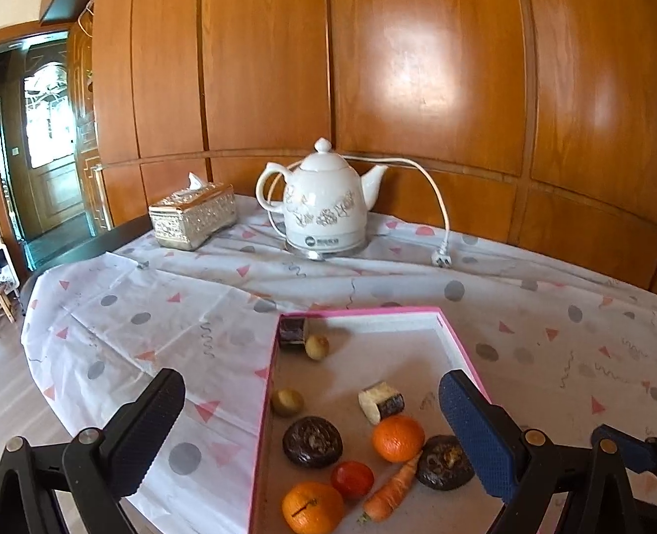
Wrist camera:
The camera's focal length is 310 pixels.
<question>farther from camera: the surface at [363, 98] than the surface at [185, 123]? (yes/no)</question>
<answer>No</answer>
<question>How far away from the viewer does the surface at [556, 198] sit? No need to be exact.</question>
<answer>440 millimeters</answer>
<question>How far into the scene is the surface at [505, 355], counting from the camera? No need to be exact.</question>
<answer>302 millimeters</answer>
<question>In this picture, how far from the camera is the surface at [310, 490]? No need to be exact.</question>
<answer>153 millimeters</answer>
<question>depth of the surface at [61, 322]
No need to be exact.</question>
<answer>337 millimeters</answer>
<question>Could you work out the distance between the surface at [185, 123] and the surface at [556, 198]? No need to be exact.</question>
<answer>916 millimeters</answer>
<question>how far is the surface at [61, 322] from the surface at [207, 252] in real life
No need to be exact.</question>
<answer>305 millimeters</answer>
